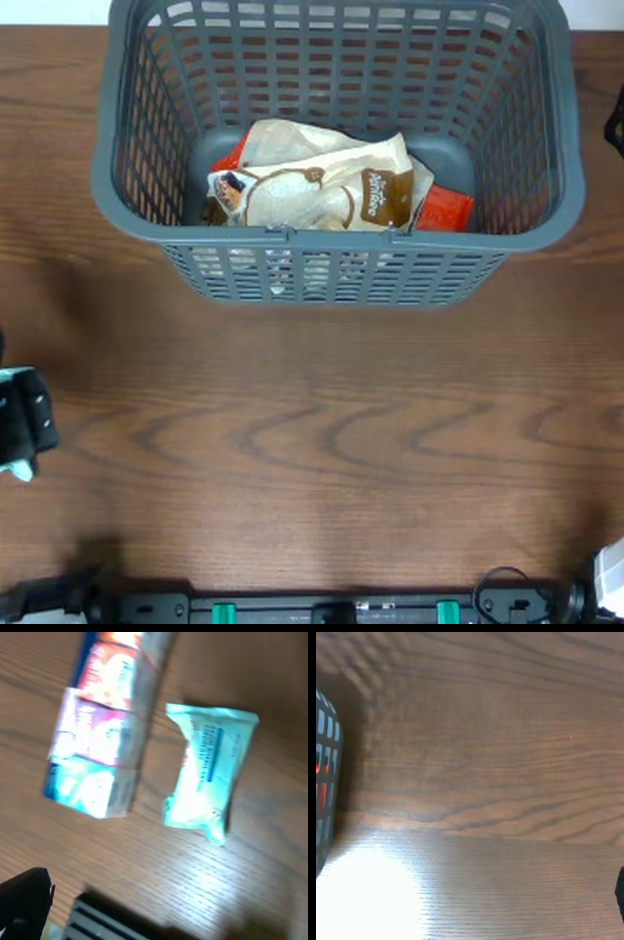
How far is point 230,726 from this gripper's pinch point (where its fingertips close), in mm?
189

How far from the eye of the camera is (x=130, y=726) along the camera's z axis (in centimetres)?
27.2

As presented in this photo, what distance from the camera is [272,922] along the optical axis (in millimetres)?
268

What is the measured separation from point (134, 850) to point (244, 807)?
131 millimetres

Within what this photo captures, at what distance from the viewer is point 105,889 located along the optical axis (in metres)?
0.331

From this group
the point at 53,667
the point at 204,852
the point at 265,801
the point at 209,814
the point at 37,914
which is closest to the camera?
the point at 37,914

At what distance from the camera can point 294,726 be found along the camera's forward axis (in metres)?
0.257

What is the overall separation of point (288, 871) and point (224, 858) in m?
0.064

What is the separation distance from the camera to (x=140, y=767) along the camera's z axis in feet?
1.026

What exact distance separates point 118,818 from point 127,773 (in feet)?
0.200

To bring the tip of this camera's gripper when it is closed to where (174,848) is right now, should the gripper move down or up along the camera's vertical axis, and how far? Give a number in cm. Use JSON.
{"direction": "down", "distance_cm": 3.4}

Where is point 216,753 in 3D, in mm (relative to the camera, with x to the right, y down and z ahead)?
(56, -29, 244)

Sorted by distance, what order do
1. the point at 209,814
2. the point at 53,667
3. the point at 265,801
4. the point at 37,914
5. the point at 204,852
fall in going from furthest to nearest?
the point at 53,667 > the point at 204,852 > the point at 265,801 > the point at 209,814 > the point at 37,914

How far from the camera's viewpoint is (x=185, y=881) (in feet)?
0.977

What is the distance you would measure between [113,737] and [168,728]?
7.0 centimetres

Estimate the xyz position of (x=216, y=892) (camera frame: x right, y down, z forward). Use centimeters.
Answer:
(6.6, 11.2, 28.6)

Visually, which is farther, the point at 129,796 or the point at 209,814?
the point at 129,796

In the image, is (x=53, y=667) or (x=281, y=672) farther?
(x=53, y=667)

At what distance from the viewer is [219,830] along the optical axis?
0.841 ft

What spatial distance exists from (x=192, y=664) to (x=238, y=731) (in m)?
0.096

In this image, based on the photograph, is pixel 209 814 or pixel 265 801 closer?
pixel 209 814

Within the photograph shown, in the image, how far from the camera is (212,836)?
26.4 cm

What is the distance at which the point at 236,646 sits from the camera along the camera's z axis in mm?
275

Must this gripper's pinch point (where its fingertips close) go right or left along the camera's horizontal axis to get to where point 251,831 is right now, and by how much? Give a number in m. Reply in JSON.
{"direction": "right", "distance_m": 0.090}

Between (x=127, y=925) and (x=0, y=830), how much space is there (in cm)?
20.8

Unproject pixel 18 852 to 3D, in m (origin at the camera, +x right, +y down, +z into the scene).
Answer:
(-0.172, 0.085, 0.372)

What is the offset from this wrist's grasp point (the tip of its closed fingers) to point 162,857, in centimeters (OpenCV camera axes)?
(0.2, 4.5, 21.1)
